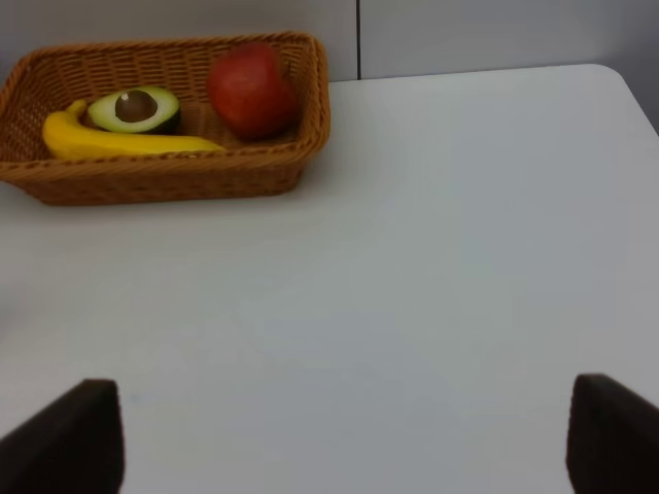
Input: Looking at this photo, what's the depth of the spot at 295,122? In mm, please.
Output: 585 mm.
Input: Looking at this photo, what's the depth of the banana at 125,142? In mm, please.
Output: 531 mm.
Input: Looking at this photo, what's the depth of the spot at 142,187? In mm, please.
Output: 518 mm.
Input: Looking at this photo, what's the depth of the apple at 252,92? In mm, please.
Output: 532 mm.
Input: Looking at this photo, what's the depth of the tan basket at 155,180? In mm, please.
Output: 508 mm.
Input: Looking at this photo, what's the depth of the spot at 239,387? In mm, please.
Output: 415 mm.
